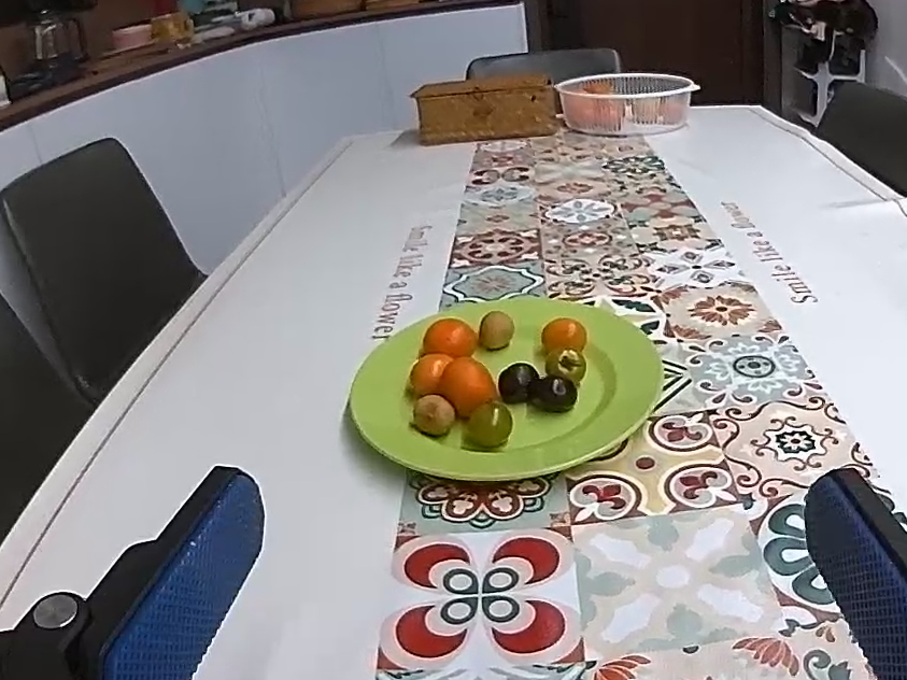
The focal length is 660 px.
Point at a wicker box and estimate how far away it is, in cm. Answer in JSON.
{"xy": [484, 109], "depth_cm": 118.4}
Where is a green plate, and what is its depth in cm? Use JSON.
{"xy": [622, 386], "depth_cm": 45.7}
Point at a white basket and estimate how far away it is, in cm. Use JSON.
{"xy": [604, 104], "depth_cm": 113.9}
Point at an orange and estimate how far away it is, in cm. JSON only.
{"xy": [466, 381], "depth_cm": 43.5}
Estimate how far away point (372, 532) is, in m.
0.361
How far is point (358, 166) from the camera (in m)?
1.125
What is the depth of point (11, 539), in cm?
33.5
